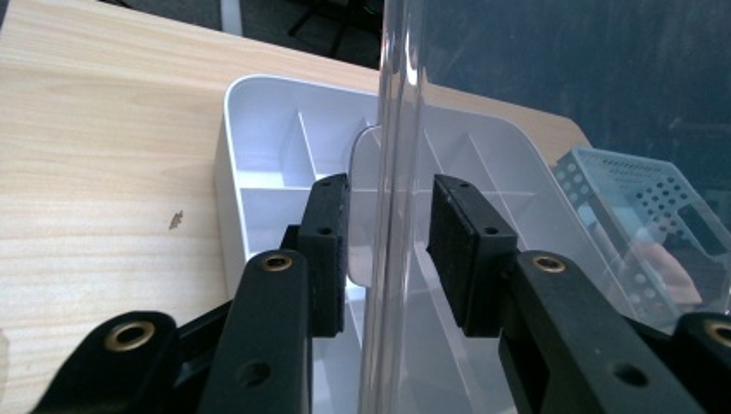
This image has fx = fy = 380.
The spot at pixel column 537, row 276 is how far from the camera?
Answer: ~3 inches
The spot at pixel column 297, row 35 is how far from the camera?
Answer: ~52 inches
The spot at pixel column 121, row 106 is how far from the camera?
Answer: ~11 inches
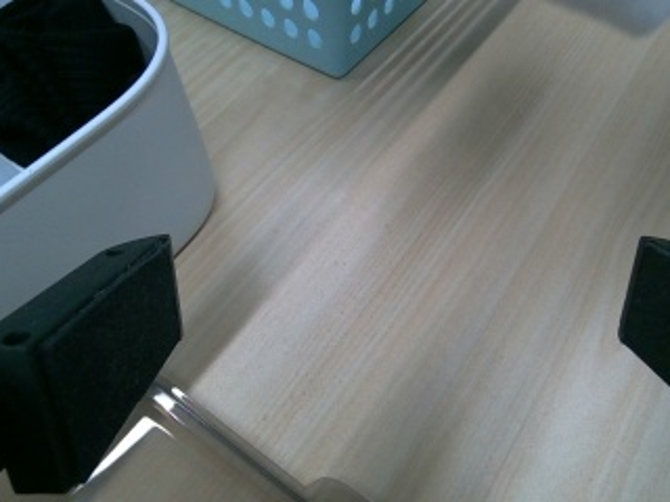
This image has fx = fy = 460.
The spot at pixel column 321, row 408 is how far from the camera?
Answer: ~6 inches
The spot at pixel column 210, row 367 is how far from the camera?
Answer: ~7 inches
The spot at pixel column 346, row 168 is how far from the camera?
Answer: ~8 inches
